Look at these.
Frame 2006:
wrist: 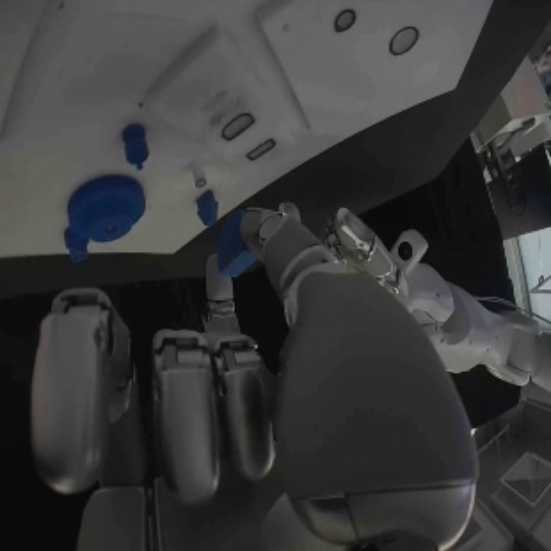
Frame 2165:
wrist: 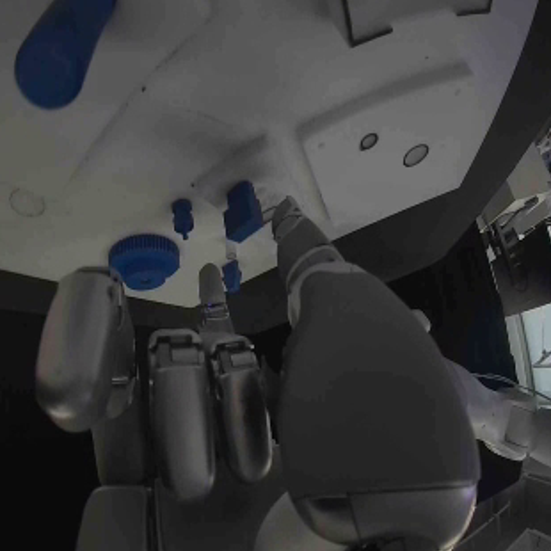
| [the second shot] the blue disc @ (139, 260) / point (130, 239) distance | 15mm. |
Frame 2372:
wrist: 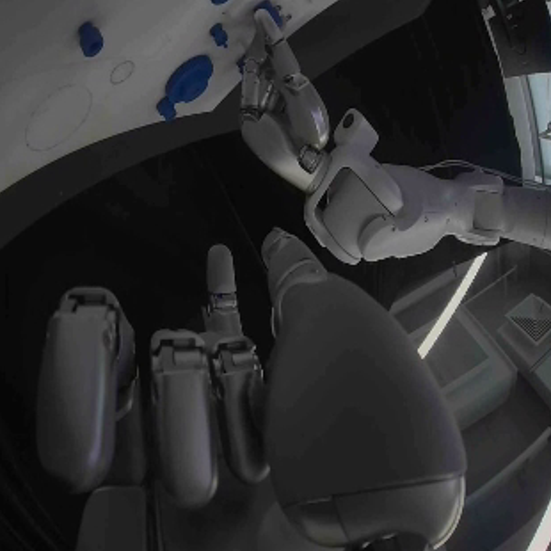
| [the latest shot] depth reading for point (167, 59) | 192mm. |
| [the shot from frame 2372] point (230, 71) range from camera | 311mm. |
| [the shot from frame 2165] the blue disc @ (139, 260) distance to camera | 169mm. |
